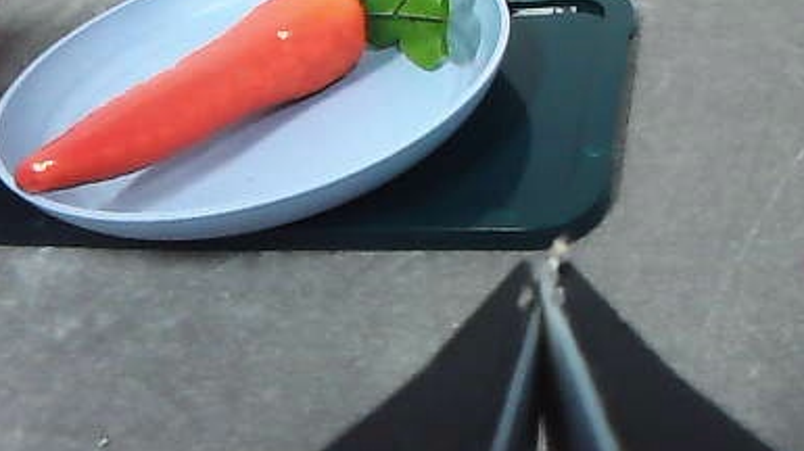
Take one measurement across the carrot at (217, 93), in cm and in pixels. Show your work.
True size ≈ 12.4 cm
Endpoints: (73, 185), (361, 2)
Size in pixels = √((361 − 73)² + (185 − 2)²) = 341 px
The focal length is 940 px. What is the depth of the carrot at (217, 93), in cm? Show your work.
Distance = focal length × true size ÷ size in pixels = 940 × 12.4 ÷ 341 = 34.2 cm
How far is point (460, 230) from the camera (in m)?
0.312
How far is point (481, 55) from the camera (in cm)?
36.9
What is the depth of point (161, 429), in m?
0.268
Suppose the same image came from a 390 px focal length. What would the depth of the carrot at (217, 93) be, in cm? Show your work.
Distance = focal length × true size ÷ size in pixels = 390 × 12.4 ÷ 341 = 14.2 cm
